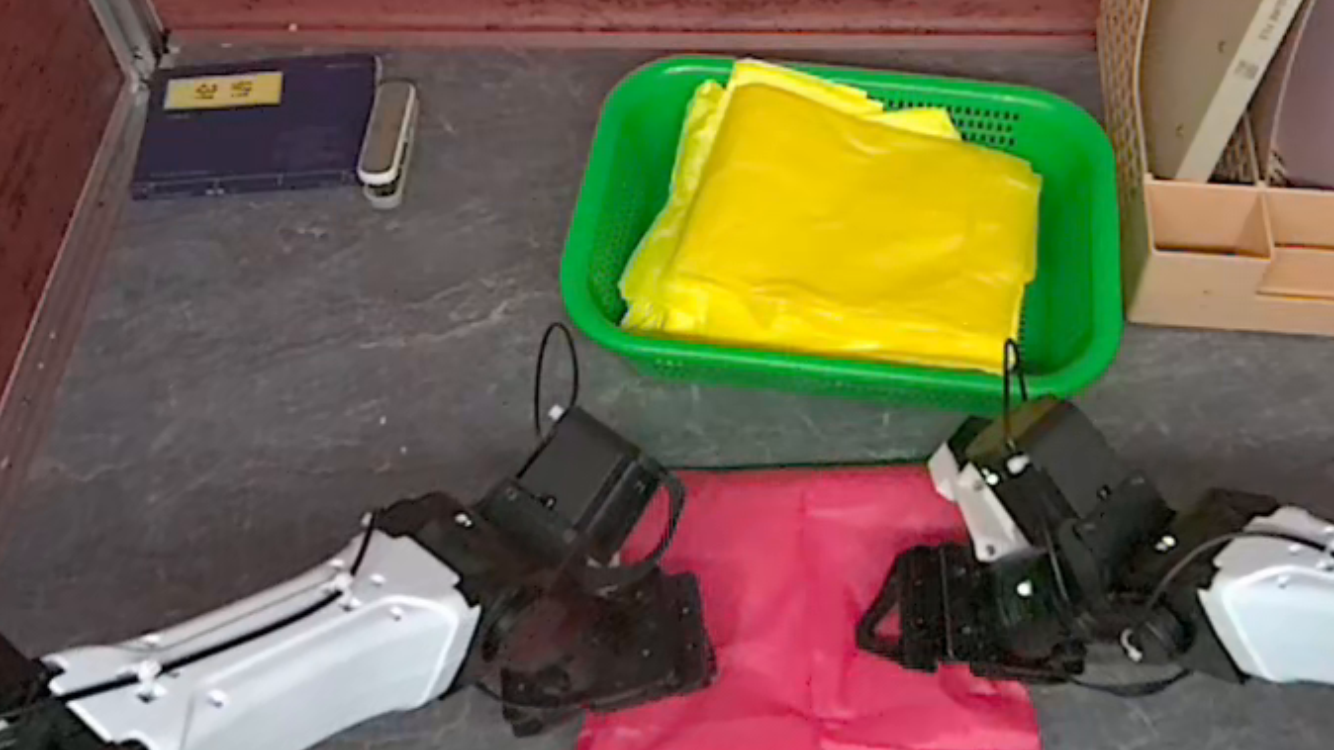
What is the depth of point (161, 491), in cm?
96.7
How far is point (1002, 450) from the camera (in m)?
0.728
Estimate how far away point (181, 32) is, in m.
1.256
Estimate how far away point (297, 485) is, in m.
0.974
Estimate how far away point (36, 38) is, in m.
1.125
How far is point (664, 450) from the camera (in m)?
0.988
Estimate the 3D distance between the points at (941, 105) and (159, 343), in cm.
60.0
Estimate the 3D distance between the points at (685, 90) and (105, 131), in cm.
52.6
